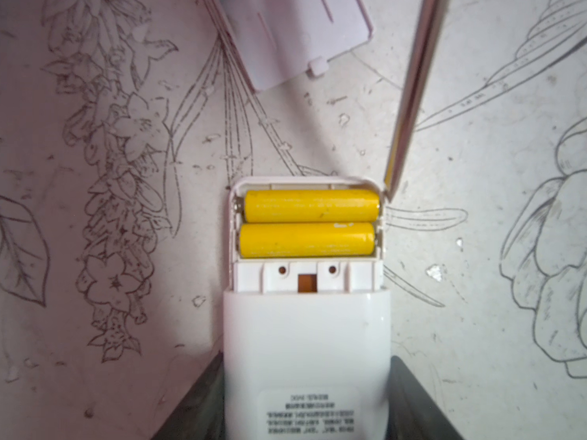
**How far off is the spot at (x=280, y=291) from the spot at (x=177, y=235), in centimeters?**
4.4

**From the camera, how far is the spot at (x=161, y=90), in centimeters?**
9.9

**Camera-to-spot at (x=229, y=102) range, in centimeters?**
9.9

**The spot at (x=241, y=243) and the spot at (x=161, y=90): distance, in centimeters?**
6.1

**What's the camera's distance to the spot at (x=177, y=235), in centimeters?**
9.9

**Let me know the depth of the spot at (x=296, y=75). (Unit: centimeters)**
9.8

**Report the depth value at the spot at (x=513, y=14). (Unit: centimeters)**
9.7

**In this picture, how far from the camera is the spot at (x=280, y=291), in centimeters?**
8.4

